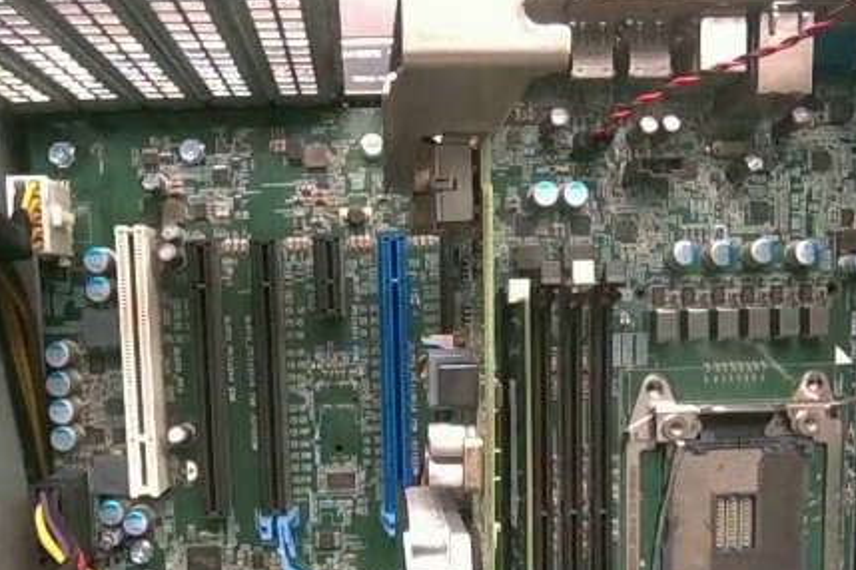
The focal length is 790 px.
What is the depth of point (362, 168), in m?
0.258
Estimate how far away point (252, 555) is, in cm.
26.8
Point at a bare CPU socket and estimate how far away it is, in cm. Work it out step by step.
Pixel: (737, 515)
Edge pixels: (669, 524), (805, 524)
Size in pixels = 805 - 669 = 136 px
Real size ~ 4.8 cm
Depth = focal length * real size / size in pixels = 790 * 4.8 / 136 = 27.9 cm
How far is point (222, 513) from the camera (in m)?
0.259
